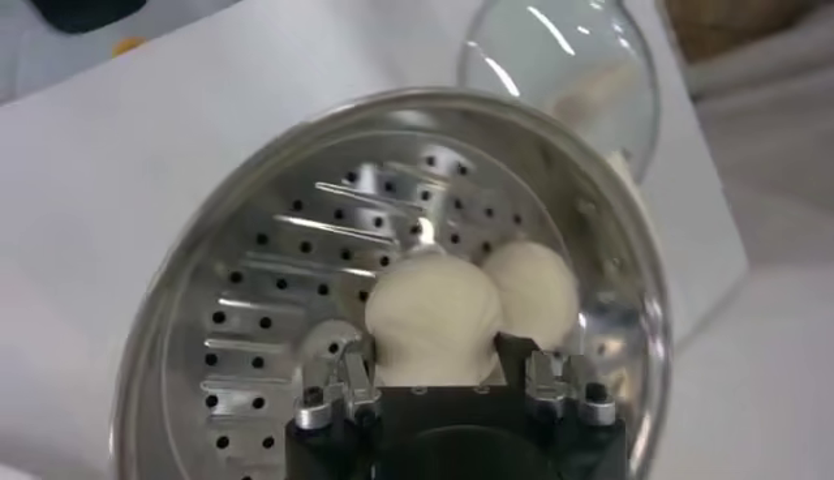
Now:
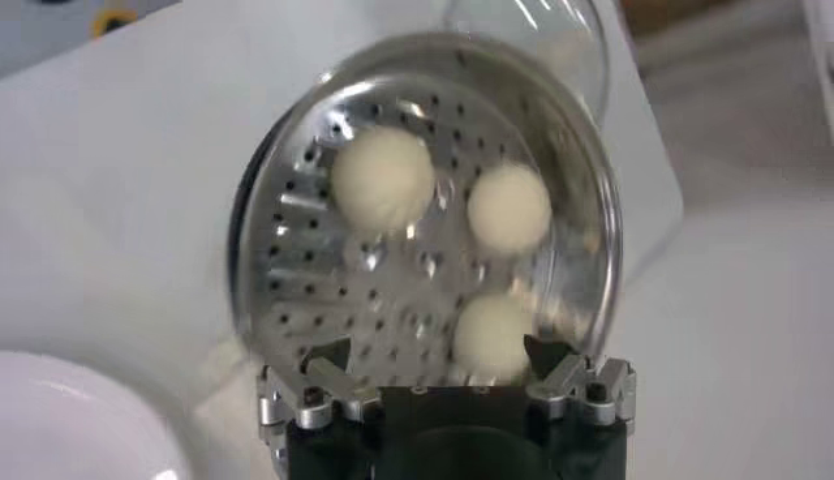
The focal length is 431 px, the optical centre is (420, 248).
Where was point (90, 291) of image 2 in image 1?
[37, 369]
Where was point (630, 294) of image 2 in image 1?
[679, 364]
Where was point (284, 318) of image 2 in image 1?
[227, 438]
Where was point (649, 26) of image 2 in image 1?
[707, 51]
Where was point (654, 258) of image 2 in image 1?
[710, 321]
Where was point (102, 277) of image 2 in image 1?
[52, 352]
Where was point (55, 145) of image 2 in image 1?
out of view
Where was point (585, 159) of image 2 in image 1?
[623, 239]
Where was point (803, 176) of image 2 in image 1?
out of view
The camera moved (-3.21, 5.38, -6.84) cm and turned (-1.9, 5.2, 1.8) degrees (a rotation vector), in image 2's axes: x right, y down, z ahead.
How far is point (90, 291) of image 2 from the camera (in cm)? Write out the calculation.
In image 1: (37, 369)
Lens distortion: small
Without the rotation = (37, 369) rotated by (1.9, -5.2, -1.8) degrees = (-31, 378)
Parallax in x = -31 - 90 = -121 px
Pixels from centre = -31 - 420 = -451 px
Depth = (focal length * move right - pixels from centre * move ahead) / parallax = (431 * (-3.21) - (-451) * (-6.84)) / (-121) = (-1383.51 - 3084.84) / (-121) = -4468.35 / (-121) = 36.9 cm
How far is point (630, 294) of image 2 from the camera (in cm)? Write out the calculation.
In image 1: (679, 364)
Lens distortion: small
Without the rotation = (679, 364) rotated by (1.9, -5.2, -1.8) degrees = (630, 337)
Parallax in y = 337 - 294 = 43 px
Pixels from centre = 337 - 248 = 89 px
Depth = (focal length * move down - pixels from centre * move ahead) / parallax = (431 * 5.38 - 89 * (-6.84)) / 43 = (2318.78 - (-608.76)) / 43 = 2927.54 / 43 = 68.1 cm
